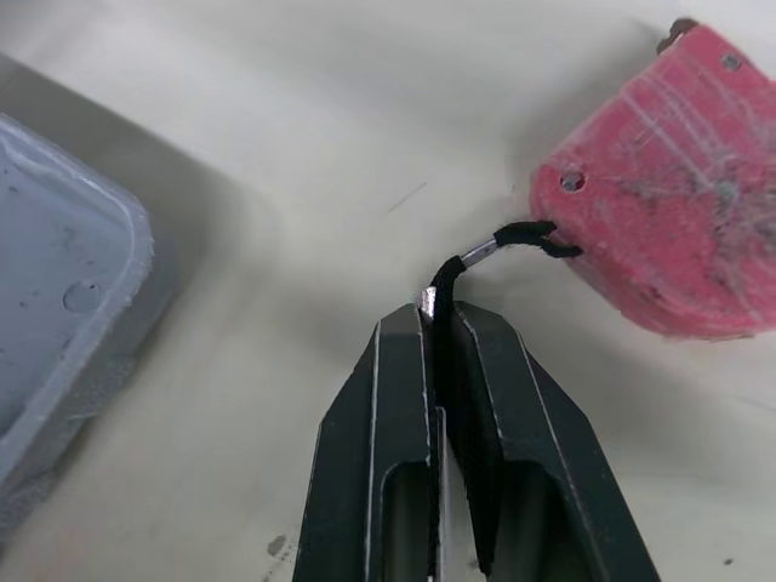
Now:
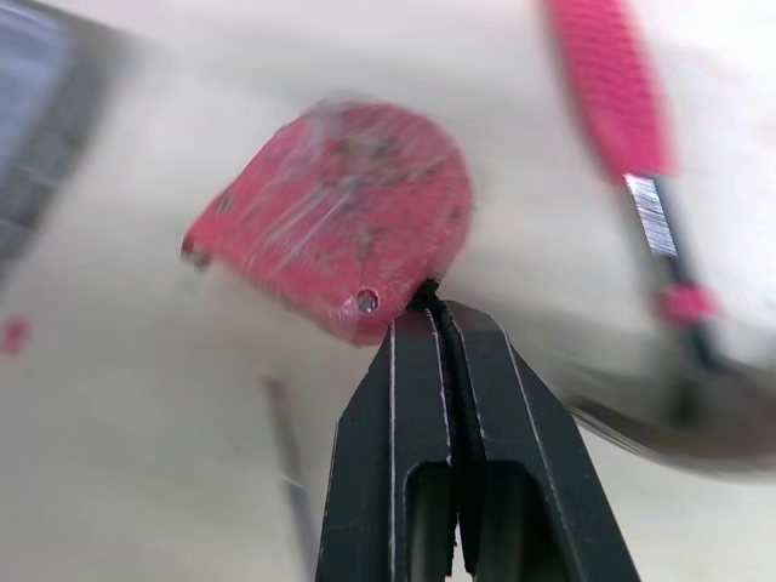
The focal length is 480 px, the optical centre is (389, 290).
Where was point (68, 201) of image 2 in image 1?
[118, 439]
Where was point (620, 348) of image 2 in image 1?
out of view
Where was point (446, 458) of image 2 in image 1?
on the gripper
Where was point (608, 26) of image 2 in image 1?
out of view
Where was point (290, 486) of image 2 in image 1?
out of view
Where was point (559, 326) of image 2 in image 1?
out of view
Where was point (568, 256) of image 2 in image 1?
out of view
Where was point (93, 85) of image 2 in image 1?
[175, 267]
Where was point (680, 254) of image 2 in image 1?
out of view
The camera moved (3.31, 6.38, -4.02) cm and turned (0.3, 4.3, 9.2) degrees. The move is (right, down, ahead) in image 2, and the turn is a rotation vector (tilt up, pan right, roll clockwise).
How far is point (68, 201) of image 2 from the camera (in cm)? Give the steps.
In image 1: (118, 439)
Lens distortion: small
With the camera's turn undone = (118, 439) rotated by (-0.3, -4.3, -9.2) degrees = (97, 495)
Disparity in y = 495 - 201 = 294 px
Pixels from centre = 495 - 290 = 205 px
Depth = (focal length * move down - pixels from centre * move ahead) / disparity = (480 * 6.38 - 205 * (-4.02)) / 294 = (3062.4 - (-824.1)) / 294 = 3886.5 / 294 = 13.2 cm
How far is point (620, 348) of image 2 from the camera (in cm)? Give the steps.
In image 1: out of view, so can't triangulate
Estimated depth: about 12.1 cm
